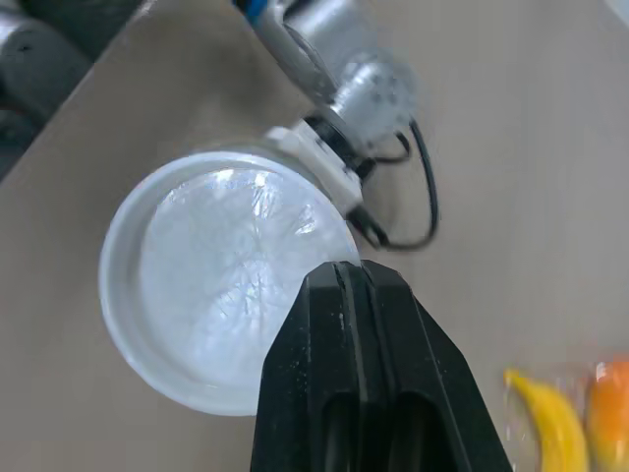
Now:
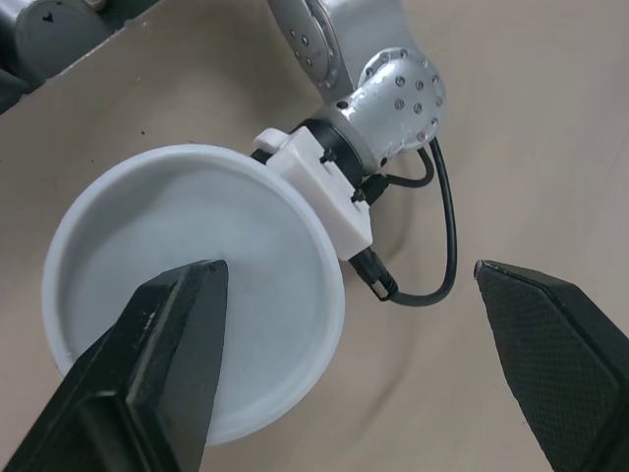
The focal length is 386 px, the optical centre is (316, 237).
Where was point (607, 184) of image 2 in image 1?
[548, 122]
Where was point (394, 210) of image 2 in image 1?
[384, 178]
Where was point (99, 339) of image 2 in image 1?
on the gripper
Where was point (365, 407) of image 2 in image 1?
hidden
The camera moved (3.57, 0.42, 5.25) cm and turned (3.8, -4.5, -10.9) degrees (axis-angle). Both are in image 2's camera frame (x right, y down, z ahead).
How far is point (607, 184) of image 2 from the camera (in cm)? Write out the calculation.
Same point in image 1: (548, 122)
Lens distortion: small
Corrected for the turn = (548, 122) rotated by (-3.8, 4.5, 10.9) degrees = (604, 194)
Shift in y = 194 - 184 = 10 px
Pixels from centre = 194 - 237 = -43 px
Depth = (focal length * move down - pixels from centre * move ahead) / shift = (386 * 0.42 - (-43) * 5.25) / 10 = (162.12 - (-225.75)) / 10 = 387.87 / 10 = 38.8 cm
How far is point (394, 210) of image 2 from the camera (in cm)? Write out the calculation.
Same point in image 1: (384, 178)
Lens distortion: small
Corrected for the turn = (384, 178) rotated by (-3.8, 4.5, 10.9) degrees = (423, 220)
Shift in x = 423 - 394 = 29 px
Pixels from centre = 423 - 316 = 107 px
Depth = (focal length * move right - pixels from centre * move ahead) / shift = (386 * 3.57 - 107 * 5.25) / 29 = (1378.02 - 561.75) / 29 = 816.27 / 29 = 28.1 cm
